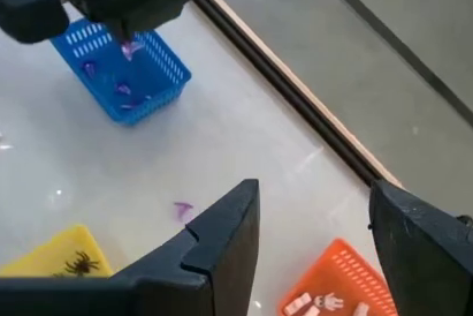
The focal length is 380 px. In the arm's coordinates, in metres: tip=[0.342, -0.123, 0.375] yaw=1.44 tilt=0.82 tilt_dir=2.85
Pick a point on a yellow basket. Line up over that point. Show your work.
Yellow basket: pixel (59, 258)
Spot straight below the gripper: (243, 287)
Gap right in the picture ≈ -0.202 m
Gap up in the picture ≈ 0.022 m
Picture right, in the arm's axes = (cos(yaw), sin(yaw)) = (cos(1.44), sin(1.44)) = (0.130, 0.991)
Picture up, in the arm's axes = (-sin(yaw), cos(yaw)) = (-0.991, 0.130)
Move = gap right * picture right + gap up * picture up = -0.202 * (0.130, 0.991) + 0.022 * (-0.991, 0.130) = (-0.048, -0.197) m
New position = tip + move = (0.342, -0.123) + (-0.048, -0.197) = (0.294, -0.320) m
Distance to move = sqrt((-0.048)^2 + (-0.197)^2) = 0.203 m
Lined up before the move (within 0.02 m)? 0.203 >= 0.02, so no
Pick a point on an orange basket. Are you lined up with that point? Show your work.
Orange basket: pixel (341, 273)
Spot straight below the gripper: (243, 287)
Gap right in the picture ≈ 0.123 m
Gap up in the picture ≈ 0.018 m
Picture right, in the arm's axes = (cos(yaw), sin(yaw)) = (cos(1.44), sin(1.44)) = (0.130, 0.991)
Picture up, in the arm's axes = (-sin(yaw), cos(yaw)) = (-0.991, 0.130)
Move = gap right * picture right + gap up * picture up = 0.123 * (0.130, 0.991) + 0.018 * (-0.991, 0.130) = (-0.002, 0.124) m
New position = tip + move = (0.342, -0.123) + (-0.002, 0.124) = (0.340, 0.001) m
Distance to move = sqrt((-0.002)^2 + 0.124^2) = 0.124 m
Lined up (within 0.02 m)? 0.124 >= 0.02, so no
